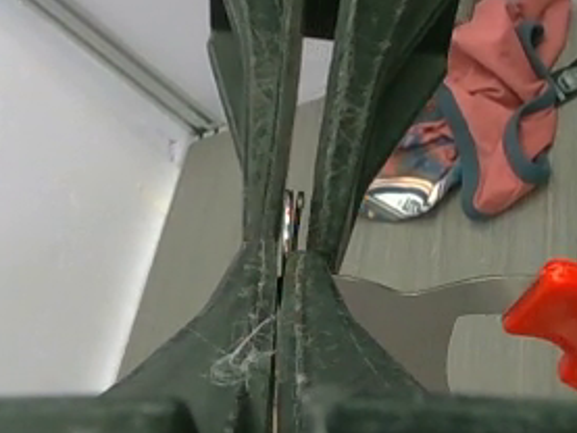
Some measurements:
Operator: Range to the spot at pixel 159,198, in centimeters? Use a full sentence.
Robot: In this image, the depth of the spot at pixel 159,198 is roughly 107.3 centimeters.
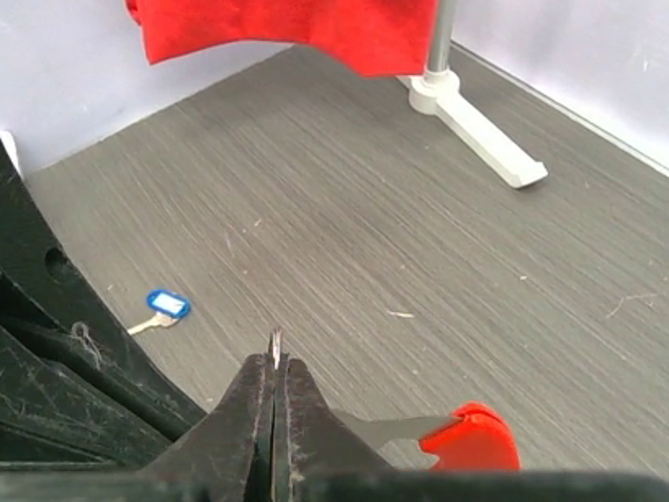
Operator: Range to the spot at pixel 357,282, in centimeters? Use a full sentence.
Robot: In this image, the depth of the spot at pixel 357,282 is roughly 62.4 centimeters.
